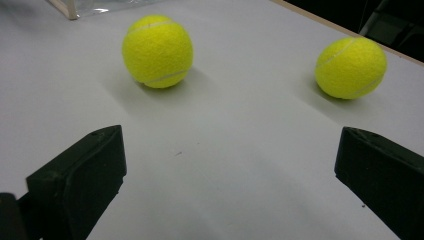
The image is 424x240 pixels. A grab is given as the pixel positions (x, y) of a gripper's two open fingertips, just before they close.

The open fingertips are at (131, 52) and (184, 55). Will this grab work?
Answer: No

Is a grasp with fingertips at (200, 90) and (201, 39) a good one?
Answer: No

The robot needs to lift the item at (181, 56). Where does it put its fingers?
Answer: [[108, 55], [204, 56]]

